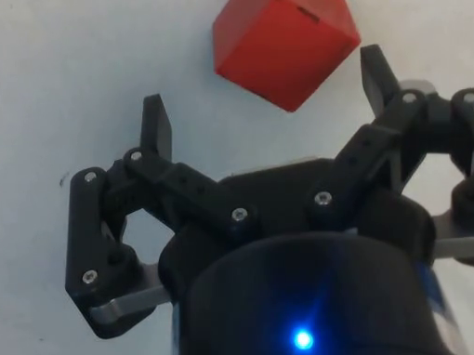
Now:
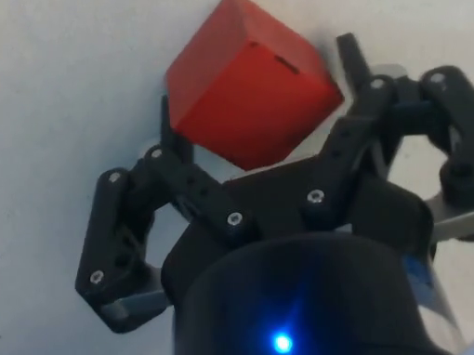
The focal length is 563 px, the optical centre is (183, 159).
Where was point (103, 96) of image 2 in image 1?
[161, 38]
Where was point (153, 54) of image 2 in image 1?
[204, 2]
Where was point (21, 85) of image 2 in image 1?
[94, 27]
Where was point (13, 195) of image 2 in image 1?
[85, 121]
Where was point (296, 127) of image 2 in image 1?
[319, 66]
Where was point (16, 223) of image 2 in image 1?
[87, 145]
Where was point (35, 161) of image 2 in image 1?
[104, 92]
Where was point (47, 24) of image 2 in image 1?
out of view
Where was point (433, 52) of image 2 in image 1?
[453, 2]
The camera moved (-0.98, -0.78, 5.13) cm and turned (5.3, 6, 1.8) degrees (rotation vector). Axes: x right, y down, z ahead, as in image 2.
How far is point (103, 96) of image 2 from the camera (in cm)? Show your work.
In image 1: (161, 38)
Lens distortion: small
Without the rotation = (161, 38) rotated by (-5.3, -6, -1.8) degrees = (99, 92)
Parallax in x = 99 - 103 = -4 px, too small to triangulate
Estimated depth ≈ 26.6 cm
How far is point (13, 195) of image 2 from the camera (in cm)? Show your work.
In image 1: (85, 121)
Lens distortion: small
Without the rotation = (85, 121) rotated by (-5.3, -6, -1.8) degrees = (23, 177)
Parallax in y = 177 - 195 = -18 px
Pixels from centre = 177 - 159 = 18 px
Depth = (focal length * move down - pixels from centre * move ahead) / parallax = (563 * (-0.78) - 18 * 5.13) / (-18) = (-439.14 - 92.34) / (-18) = -531.48 / (-18) = 29.5 cm
